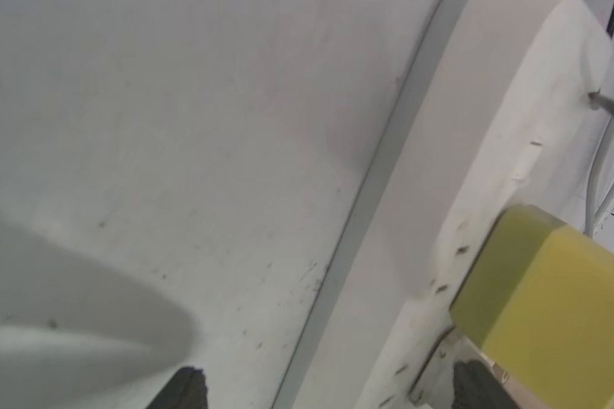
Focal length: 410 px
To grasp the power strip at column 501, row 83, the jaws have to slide right.
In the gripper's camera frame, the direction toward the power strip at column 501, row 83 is up.
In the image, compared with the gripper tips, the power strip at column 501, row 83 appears higher.
